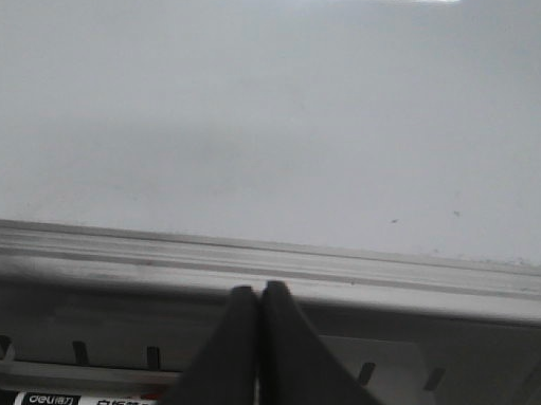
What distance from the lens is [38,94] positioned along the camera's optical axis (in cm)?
19.4

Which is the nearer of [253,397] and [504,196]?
[253,397]

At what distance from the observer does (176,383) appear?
0.255 ft

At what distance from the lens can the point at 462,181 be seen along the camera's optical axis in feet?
0.672

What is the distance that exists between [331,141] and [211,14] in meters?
0.067

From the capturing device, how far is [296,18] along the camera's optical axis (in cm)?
19.6

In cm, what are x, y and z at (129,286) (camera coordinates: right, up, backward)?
(-5.2, -3.1, -19.2)

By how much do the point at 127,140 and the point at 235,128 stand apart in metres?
0.041

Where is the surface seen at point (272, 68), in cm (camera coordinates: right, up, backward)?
(0.1, 5.2, -19.7)

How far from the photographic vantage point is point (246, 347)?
0.087 metres

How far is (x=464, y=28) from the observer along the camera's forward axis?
0.664 ft

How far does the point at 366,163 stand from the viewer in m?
0.202

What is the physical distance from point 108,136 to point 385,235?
0.369ft

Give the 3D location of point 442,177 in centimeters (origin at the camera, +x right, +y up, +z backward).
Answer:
(6.7, 1.0, -20.4)

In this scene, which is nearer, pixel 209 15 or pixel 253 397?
pixel 253 397

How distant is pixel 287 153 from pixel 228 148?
23 millimetres

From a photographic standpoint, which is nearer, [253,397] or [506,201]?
[253,397]

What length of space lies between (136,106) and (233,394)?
0.144 metres

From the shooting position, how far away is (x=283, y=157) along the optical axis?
20.0 cm

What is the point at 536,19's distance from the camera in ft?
0.666

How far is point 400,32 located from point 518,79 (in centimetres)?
5.1
